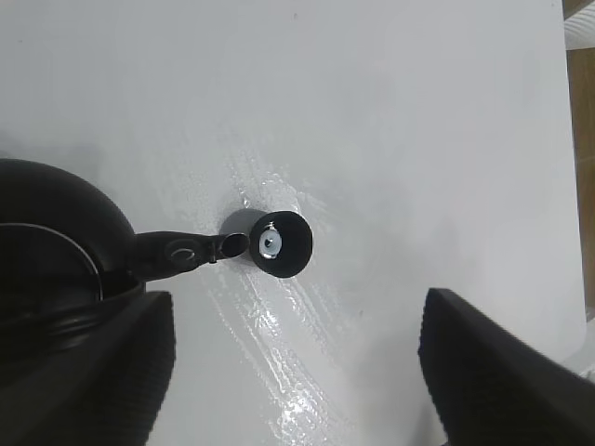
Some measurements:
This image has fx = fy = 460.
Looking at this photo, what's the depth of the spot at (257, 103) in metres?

0.376 metres

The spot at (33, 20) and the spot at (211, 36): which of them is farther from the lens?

the spot at (211, 36)

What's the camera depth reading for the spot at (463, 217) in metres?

0.524 metres

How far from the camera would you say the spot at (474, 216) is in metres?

0.535 metres

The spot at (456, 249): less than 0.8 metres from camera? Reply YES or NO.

YES

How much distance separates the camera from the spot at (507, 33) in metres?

0.577 metres

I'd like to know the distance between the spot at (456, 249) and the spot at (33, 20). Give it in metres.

0.443 metres

